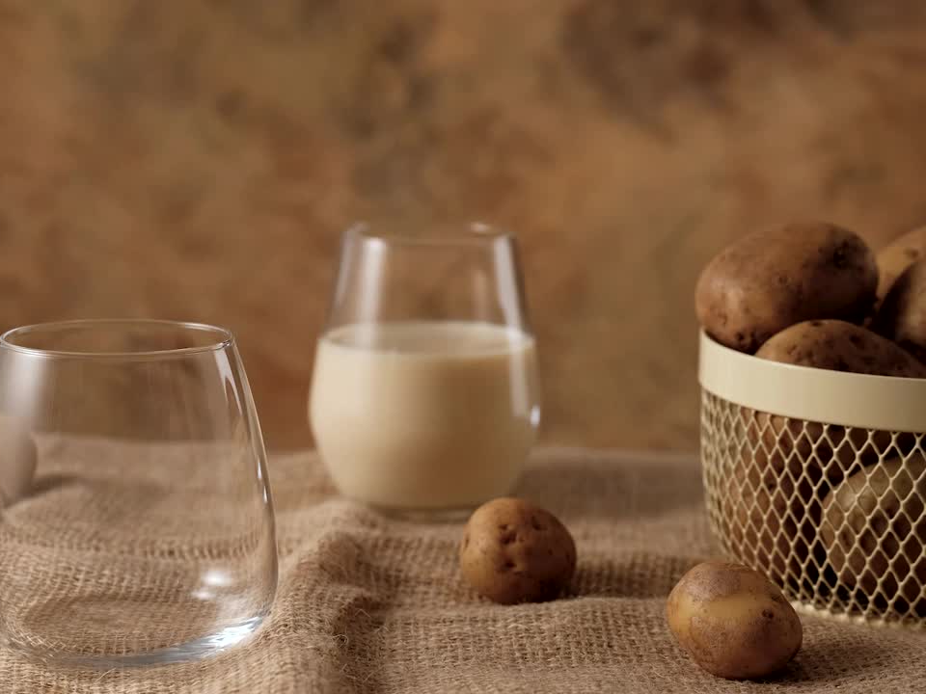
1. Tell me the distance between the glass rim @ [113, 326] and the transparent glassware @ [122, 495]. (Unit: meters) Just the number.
0.058
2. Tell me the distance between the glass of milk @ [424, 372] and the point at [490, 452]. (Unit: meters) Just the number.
0.042
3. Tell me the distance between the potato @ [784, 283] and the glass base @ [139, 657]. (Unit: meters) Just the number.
0.251
